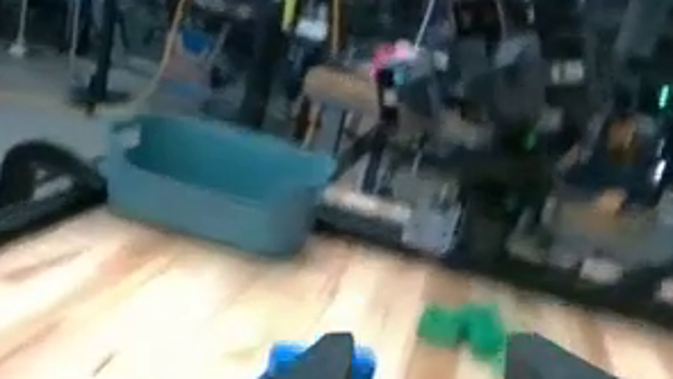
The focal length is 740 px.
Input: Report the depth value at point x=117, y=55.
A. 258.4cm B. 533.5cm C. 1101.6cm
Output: B
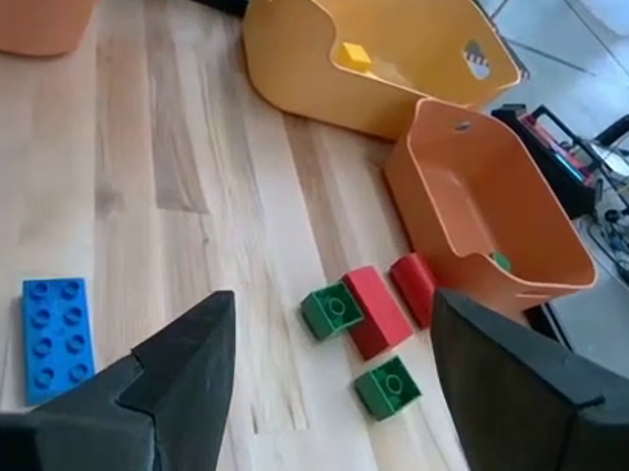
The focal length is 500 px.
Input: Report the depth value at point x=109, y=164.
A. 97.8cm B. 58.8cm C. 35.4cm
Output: C
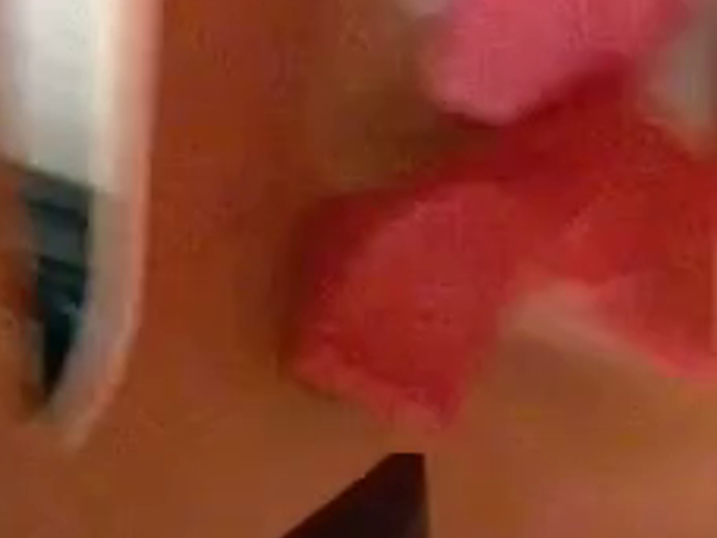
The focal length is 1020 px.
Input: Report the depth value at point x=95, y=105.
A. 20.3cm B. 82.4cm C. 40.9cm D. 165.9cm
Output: A
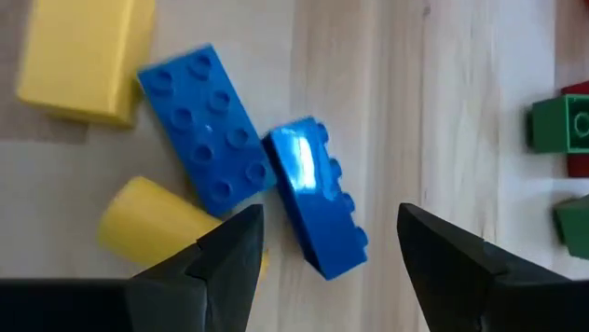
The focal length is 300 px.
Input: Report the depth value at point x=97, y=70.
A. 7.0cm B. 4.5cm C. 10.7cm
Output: C
